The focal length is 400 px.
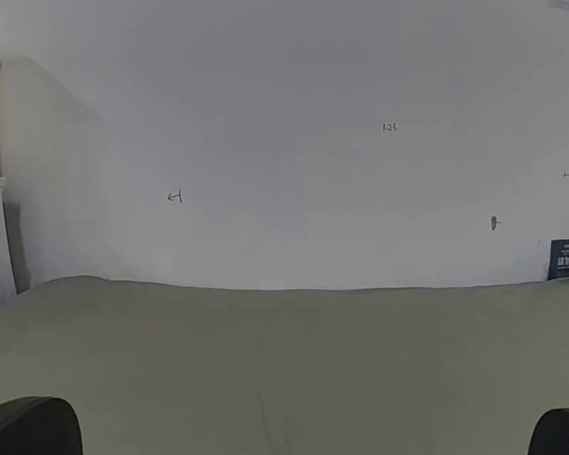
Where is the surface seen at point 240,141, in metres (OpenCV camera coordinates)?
(-0.128, -0.247, 1.134)

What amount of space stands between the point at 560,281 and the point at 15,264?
1.87 m

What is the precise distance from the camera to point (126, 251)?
4.022 feet

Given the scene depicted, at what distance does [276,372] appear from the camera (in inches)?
26.79

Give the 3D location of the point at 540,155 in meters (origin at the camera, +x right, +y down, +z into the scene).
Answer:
(0.786, -0.221, 1.063)

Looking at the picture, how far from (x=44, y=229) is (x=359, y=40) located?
3.918 feet

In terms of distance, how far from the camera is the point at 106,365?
2.250ft

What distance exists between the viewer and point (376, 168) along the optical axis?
3.663ft

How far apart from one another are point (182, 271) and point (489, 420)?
0.96 m

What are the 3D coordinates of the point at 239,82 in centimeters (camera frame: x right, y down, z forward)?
(-13.4, -41.6, 110.4)

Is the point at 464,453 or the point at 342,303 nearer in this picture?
the point at 464,453

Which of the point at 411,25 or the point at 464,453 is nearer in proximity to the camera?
the point at 464,453

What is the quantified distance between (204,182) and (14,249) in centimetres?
79.4

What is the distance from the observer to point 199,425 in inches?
20.94

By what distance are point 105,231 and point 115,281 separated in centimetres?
16.3

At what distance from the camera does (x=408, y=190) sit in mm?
1119

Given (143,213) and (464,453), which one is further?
(143,213)

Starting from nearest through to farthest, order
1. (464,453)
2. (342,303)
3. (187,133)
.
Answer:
1. (464,453)
2. (342,303)
3. (187,133)

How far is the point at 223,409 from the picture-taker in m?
0.57

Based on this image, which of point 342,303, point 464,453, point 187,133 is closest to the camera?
point 464,453

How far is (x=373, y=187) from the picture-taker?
112.6 centimetres

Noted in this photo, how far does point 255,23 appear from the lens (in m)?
1.07

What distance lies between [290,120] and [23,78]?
956 millimetres
